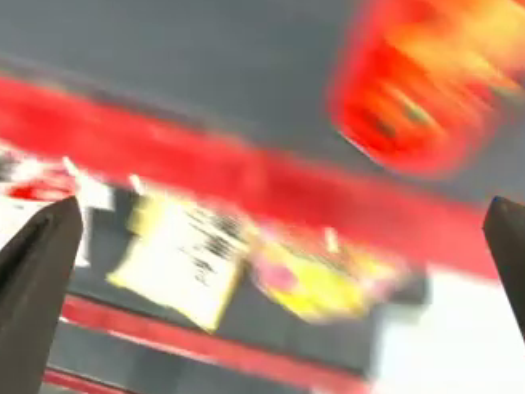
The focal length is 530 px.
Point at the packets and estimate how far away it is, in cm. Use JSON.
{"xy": [196, 258], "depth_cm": 64.2}
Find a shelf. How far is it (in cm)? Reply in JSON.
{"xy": [52, 106], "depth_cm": 25.5}
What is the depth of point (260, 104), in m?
0.257
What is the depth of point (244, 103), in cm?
25.6
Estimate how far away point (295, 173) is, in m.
0.252
